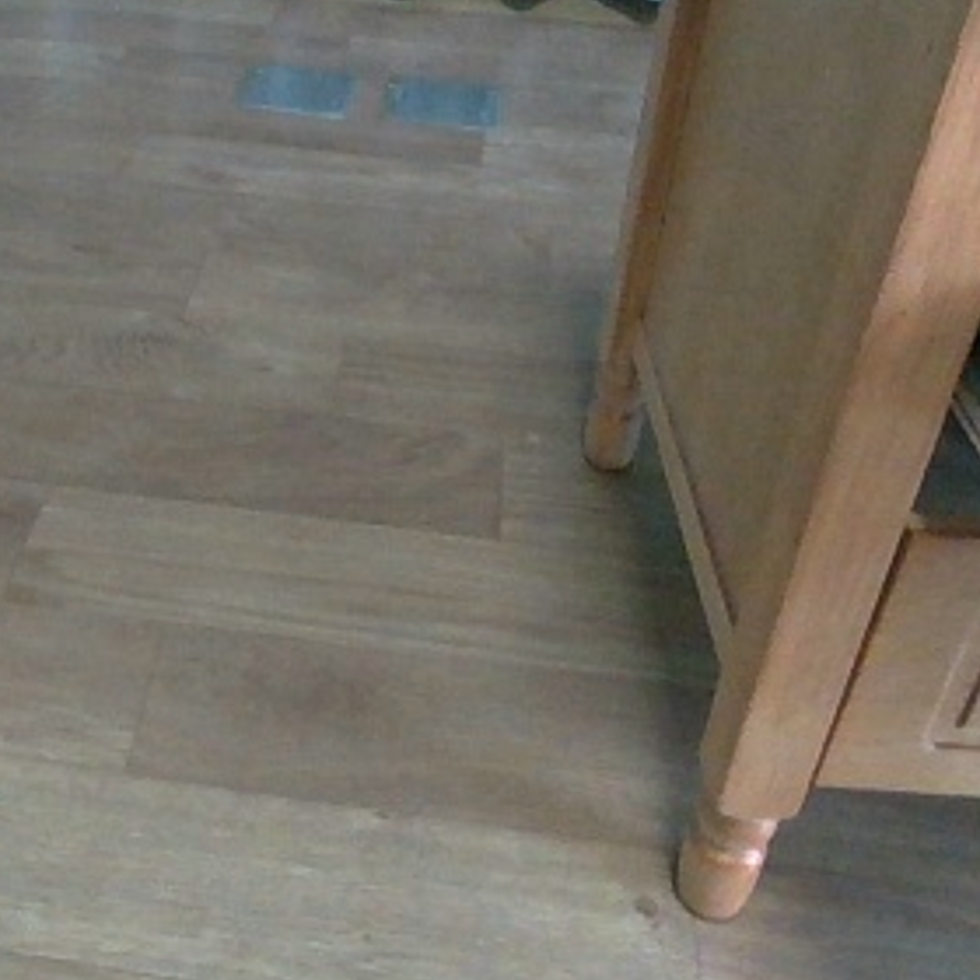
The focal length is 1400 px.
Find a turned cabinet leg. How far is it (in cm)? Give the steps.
Position in the image: (722, 859)
Opposite edges: (679, 849), (758, 876)
Apparent size = sqrt((758 - 679)^2 + (876 - 849)^2) = 83 px
Real size: about 3.8 cm
Depth = focal length * real size / apparent size = 1400 * 3.8 / 83 = 64.1 cm
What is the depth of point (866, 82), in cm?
49.9
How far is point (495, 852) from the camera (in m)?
0.71
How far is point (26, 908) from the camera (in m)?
0.68
